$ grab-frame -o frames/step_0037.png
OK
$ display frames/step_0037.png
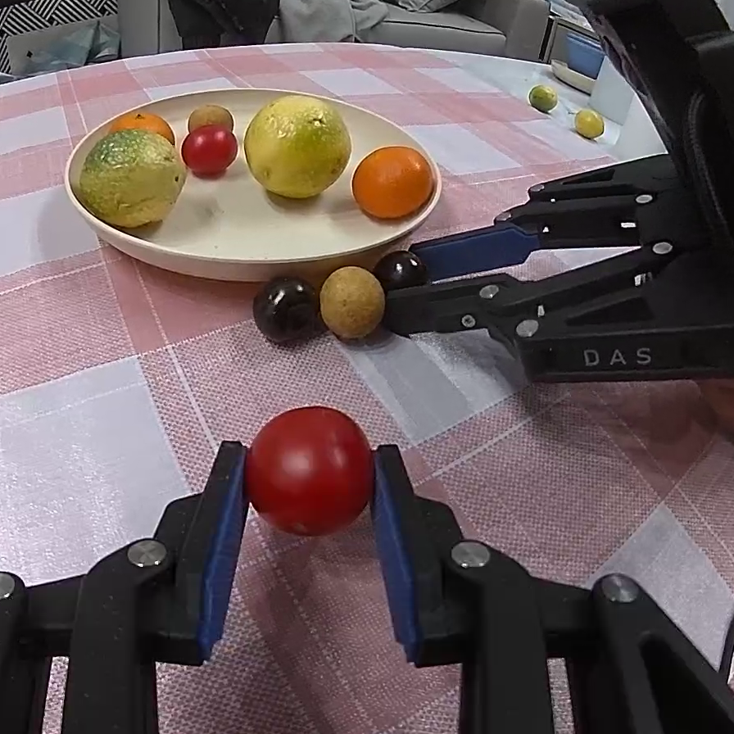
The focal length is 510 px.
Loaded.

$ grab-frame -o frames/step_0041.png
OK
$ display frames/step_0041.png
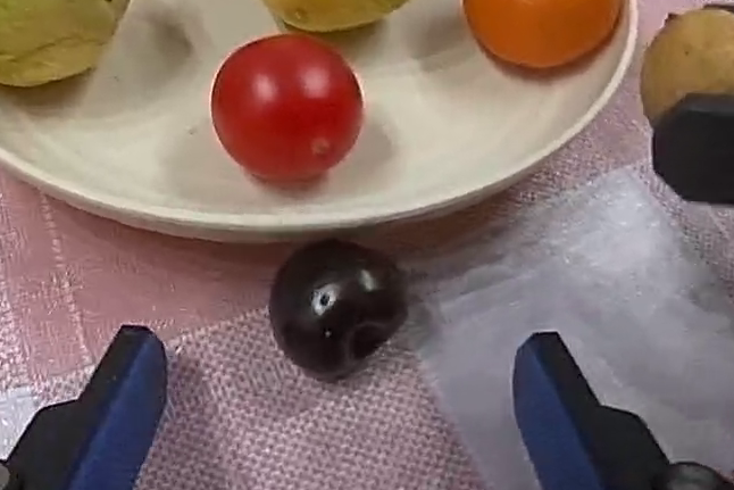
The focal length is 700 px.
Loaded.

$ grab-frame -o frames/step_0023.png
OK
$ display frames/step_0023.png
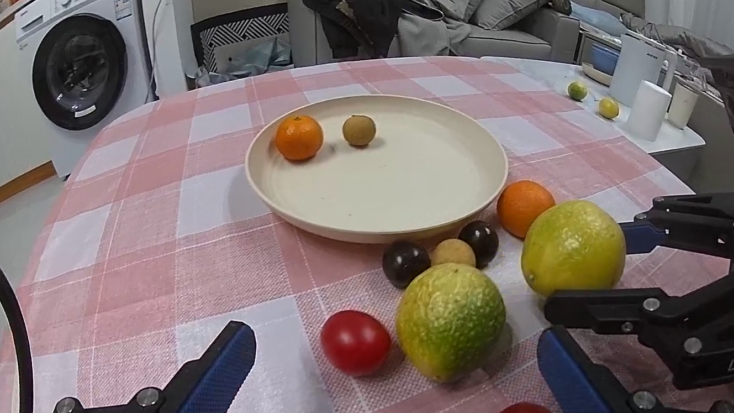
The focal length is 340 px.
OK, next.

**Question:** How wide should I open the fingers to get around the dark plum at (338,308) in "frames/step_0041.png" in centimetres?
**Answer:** About 2.5 cm.

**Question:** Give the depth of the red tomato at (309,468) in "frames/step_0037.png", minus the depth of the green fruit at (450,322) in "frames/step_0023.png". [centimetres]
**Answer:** -2.0 cm.

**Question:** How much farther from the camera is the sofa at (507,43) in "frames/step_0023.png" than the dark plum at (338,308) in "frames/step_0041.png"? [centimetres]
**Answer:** 115.2 cm.

